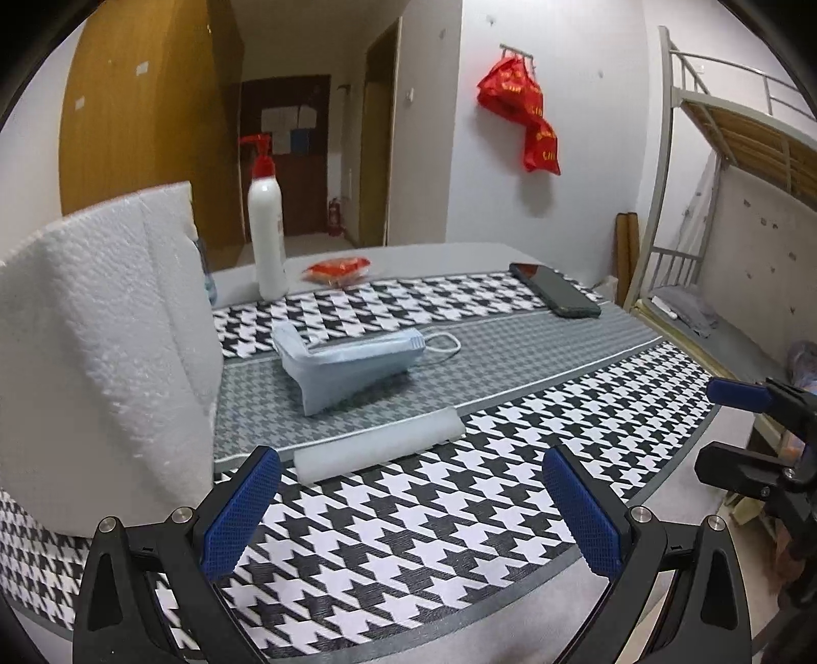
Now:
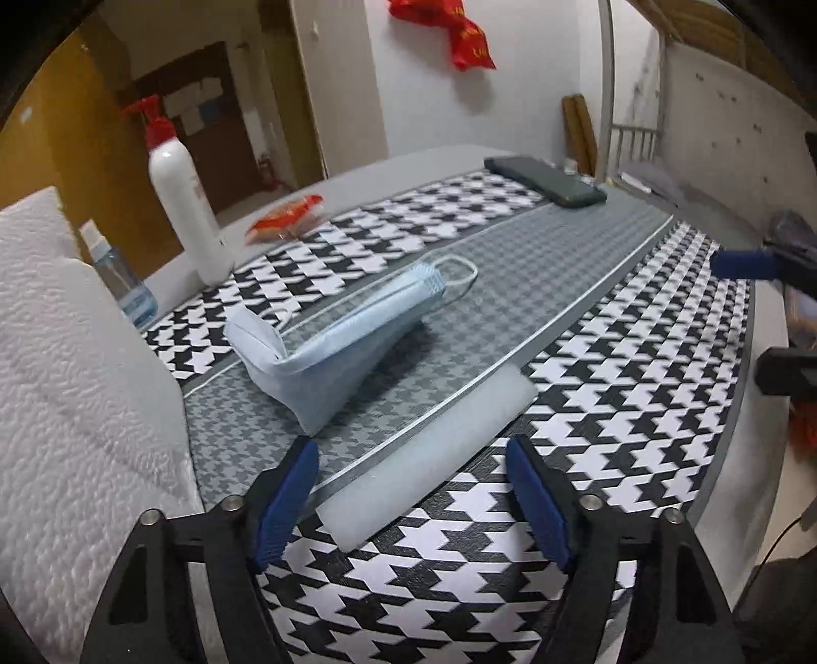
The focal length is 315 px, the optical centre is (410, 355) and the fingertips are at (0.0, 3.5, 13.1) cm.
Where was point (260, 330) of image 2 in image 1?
[298, 339]
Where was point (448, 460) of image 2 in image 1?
[386, 453]
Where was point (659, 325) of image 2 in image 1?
[594, 415]
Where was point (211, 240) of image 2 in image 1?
[277, 267]
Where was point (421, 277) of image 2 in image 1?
[410, 337]
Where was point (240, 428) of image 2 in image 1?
[260, 397]
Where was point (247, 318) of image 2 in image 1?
[289, 328]
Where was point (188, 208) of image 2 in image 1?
[268, 237]
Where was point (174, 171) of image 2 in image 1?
[267, 205]
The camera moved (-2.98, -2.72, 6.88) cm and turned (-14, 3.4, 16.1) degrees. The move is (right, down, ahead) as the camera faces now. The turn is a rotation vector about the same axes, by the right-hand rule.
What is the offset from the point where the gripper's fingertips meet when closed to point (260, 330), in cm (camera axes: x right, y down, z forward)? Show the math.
Match in image 1: (298, 339)
Lens distortion: too large to triangulate
Estimated depth ≈ 14.6 cm
Right of the camera ≈ -7.6 cm
Down from the camera ≈ -1.3 cm
Offset = (right, down, depth) - fingertips = (-7.6, -1.3, 14.6) - (0.0, 3.5, 13.1) = (-7.6, -4.8, 1.5) cm
Is that point where the fingertips would close? no
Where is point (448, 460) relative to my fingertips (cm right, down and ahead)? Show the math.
Match in image 1: (386, 453)
Lens distortion: small
Corrected for the turn = (386, 453) rotated by (14, -3.4, -16.1) degrees = (385, 379)
Shift in y = 379 - 460 = -81 px
Pixels from centre = 379 - 355 = 24 px
Depth = (focal length · move down - pixels from centre · move ahead) / shift = (315 · (-2.72) - 24 · 6.88) / (-81) = (-856.8 - 165.12) / (-81) = -1021.92 / (-81) = 12.6 cm
Right of the camera ≈ 1.6 cm
Down from the camera ≈ 4.4 cm
Offset = (right, down, depth) - fingertips = (1.6, 4.4, 12.6) - (0.0, 3.5, 13.1) = (1.6, 0.9, -0.5) cm
Is that point where the fingertips would close? yes
